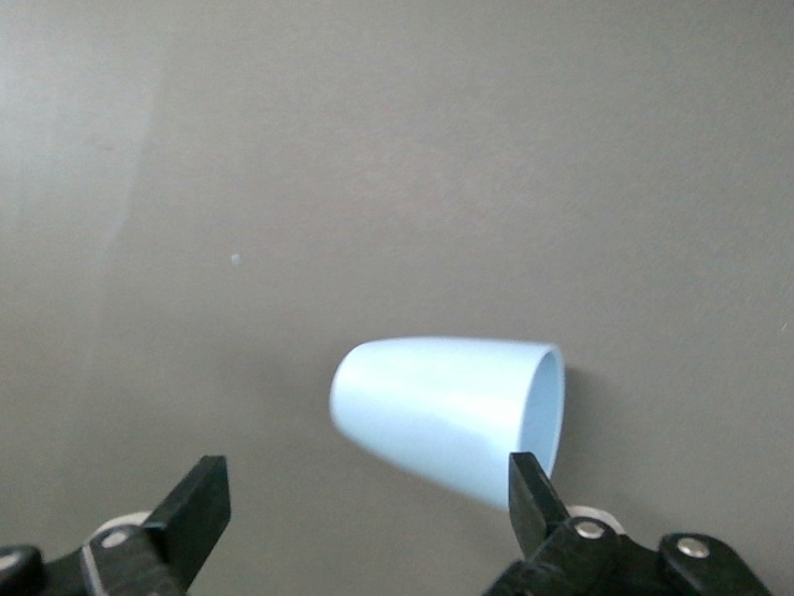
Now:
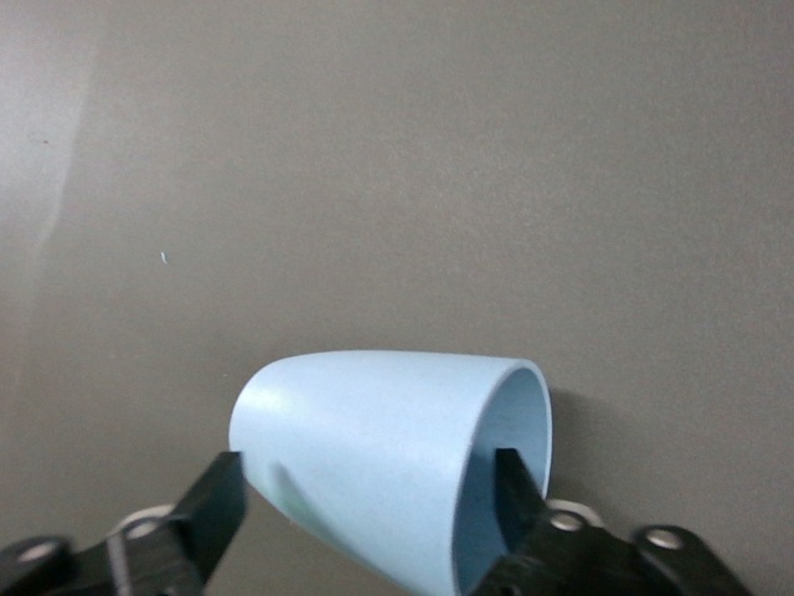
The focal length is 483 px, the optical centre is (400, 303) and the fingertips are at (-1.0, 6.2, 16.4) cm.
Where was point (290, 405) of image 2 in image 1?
[382, 382]
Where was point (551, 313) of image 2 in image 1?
[568, 302]
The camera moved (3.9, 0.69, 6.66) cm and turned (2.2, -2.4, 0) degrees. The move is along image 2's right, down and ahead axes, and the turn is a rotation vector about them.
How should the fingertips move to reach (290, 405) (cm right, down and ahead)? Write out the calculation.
Match in image 1: (382, 382)
Lens distortion: small
Corrected for the turn = (382, 382) rotated by (-2.2, 2.4, 0) degrees = (402, 401)
Disparity in x = 402 − 290 = 112 px
Pixels from centre = 402 − 400 = 2 px
Depth = (focal length × move right − pixels from centre × move ahead) / disparity = (483 × 3.9 − 2 × 6.66) / 112 = (1883.7 − 13.32) / 112 = 1870.38 / 112 = 16.7 cm
Right of the camera = (x − centre x) × depth / focal length = (290 − 400) × 16.7 / 483 = -3.8 cm
Down from the camera = (y − centre y) × depth / focal length = (405 − 303) × 16.7 / 483 = 3.5 cm
Offset = (right, down, depth) − fingertips = (-3.8, 3.5, 16.7) − (-1.0, 6.2, 16.4) = (-2.8, -2.7, 0.3) cm
If I closed now, would that point be between the fingertips? no
